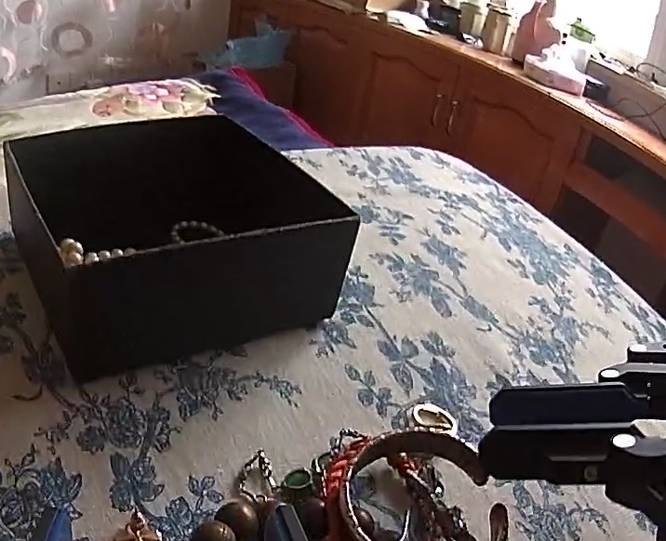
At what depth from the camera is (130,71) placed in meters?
2.031

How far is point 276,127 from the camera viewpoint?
129.7cm

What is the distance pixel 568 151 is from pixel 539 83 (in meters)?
0.214

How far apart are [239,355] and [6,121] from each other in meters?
1.159

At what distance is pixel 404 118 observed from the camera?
1.695m

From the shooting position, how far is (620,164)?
1221 mm

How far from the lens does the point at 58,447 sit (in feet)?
0.582

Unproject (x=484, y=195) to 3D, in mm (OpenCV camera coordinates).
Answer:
(131, -66, 476)

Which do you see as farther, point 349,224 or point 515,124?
point 515,124

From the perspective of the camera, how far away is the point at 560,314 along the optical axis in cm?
34.7

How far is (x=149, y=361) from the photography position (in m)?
0.220

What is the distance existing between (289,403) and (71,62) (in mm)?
2072

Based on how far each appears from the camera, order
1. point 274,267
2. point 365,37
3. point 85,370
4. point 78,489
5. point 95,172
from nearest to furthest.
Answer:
point 78,489 → point 85,370 → point 274,267 → point 95,172 → point 365,37

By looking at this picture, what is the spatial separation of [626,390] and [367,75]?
170.1 centimetres

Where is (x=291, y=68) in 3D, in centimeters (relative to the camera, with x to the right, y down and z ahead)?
(-11.0, -71.7, 194.7)

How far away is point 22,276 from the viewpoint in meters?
0.251

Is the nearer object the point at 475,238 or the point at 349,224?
the point at 349,224

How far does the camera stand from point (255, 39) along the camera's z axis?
1847 mm

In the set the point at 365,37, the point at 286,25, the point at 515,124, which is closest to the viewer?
the point at 515,124

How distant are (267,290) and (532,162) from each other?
1.321m

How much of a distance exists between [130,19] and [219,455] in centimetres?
211.2

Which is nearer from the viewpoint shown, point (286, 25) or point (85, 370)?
point (85, 370)

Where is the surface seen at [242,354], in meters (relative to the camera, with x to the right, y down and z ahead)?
(-0.039, 0.036, 0.242)
